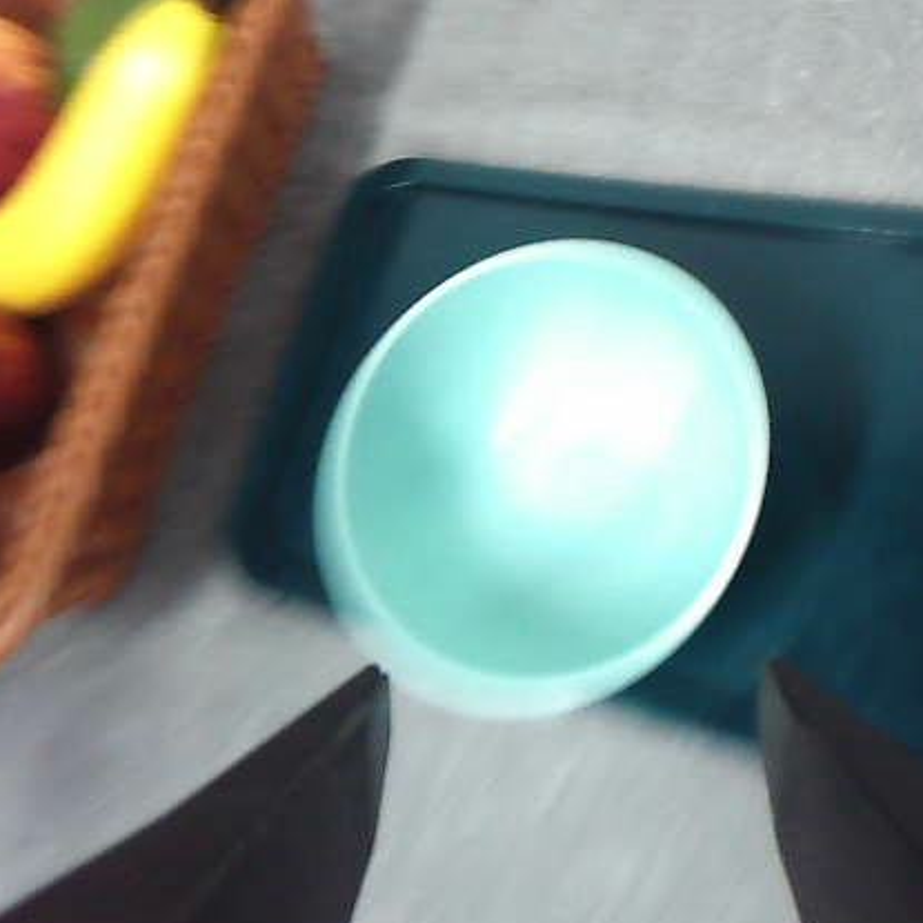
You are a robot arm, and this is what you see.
The fingertips would draw level with the basket at <110, 483> after a forward move of 0.201 m.
Horizontally, the basket at <110, 483> is offset from the gripper to the left.
